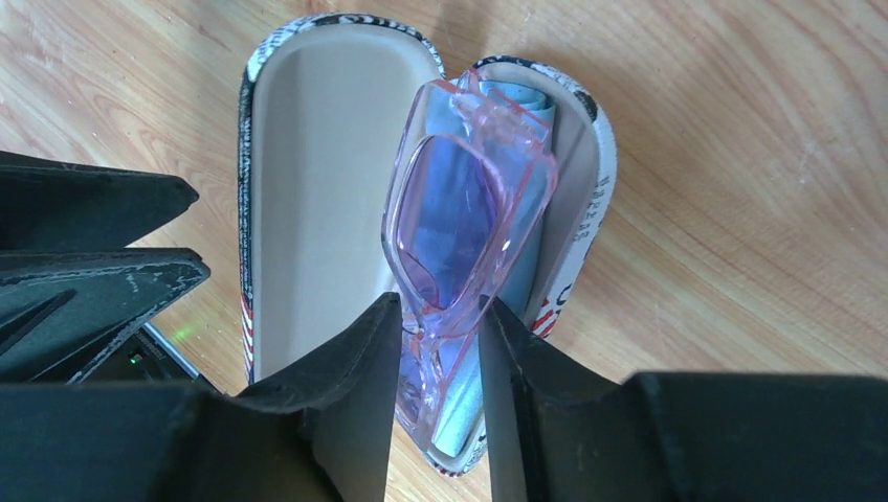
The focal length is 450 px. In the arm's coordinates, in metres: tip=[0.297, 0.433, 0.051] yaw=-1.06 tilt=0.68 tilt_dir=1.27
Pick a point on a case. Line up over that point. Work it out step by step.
Case: at (337, 72)
Going straight down, the gripper lands at: (468, 263)
Gap right in the picture ≈ -0.022 m
Gap up in the picture ≈ 0.072 m
Picture right, in the arm's axes = (cos(yaw), sin(yaw)) = (cos(-1.06), sin(-1.06)) = (0.489, -0.872)
Picture up, in the arm's axes = (-sin(yaw), cos(yaw)) = (0.872, 0.489)
Move = gap right * picture right + gap up * picture up = -0.022 * (0.489, -0.872) + 0.072 * (0.872, 0.489) = (0.052, 0.054) m
Goal = tip + move = (0.297, 0.433) + (0.052, 0.054) = (0.349, 0.487) m
Distance to move = sqrt(0.052^2 + 0.054^2) = 0.075 m
Lined up before the move (within 0.02 m)? 0.075 >= 0.02, so no
